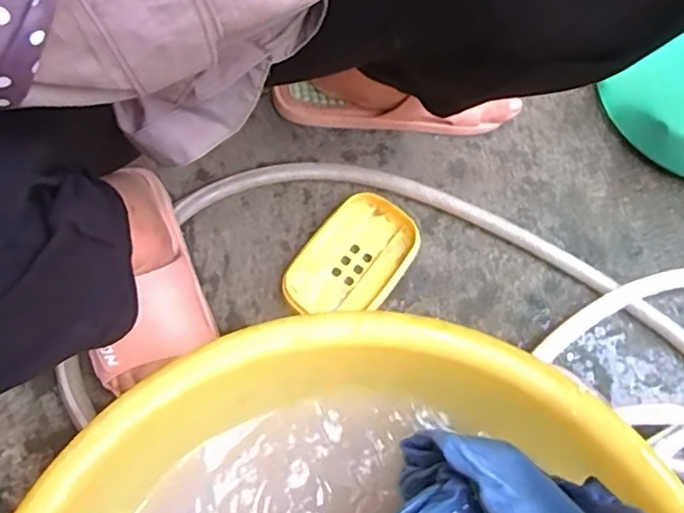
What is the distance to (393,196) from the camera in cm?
63.4

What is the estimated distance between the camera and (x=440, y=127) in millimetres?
661

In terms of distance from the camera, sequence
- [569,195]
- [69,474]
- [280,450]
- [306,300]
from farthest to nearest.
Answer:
1. [569,195]
2. [306,300]
3. [280,450]
4. [69,474]

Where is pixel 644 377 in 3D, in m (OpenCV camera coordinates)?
(0.300, 0.120, 0.588)

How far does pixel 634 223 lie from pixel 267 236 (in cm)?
39.9

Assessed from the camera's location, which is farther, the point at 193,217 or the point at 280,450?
the point at 193,217

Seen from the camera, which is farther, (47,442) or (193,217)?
(193,217)

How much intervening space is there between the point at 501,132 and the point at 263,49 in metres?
0.42

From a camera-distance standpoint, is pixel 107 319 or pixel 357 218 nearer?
pixel 107 319

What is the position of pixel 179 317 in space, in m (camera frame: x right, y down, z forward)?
(-0.140, 0.052, 0.517)

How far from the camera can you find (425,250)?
2.043ft

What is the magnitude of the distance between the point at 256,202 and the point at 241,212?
19 millimetres

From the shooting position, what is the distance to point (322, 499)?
1.540 feet

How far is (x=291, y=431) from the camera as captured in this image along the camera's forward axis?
19.07 inches

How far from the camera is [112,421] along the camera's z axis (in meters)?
0.41

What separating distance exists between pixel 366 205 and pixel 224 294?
17.0 cm

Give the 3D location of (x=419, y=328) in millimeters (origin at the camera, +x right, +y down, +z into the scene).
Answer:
(55, 51, 422)

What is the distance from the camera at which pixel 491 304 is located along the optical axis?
606 millimetres

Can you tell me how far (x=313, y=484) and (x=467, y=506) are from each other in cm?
13.6

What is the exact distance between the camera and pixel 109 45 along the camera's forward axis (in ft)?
0.60

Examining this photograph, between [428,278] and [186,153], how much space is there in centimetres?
33.8

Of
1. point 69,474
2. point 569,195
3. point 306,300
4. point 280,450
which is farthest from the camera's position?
point 569,195

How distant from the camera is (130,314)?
1.471ft
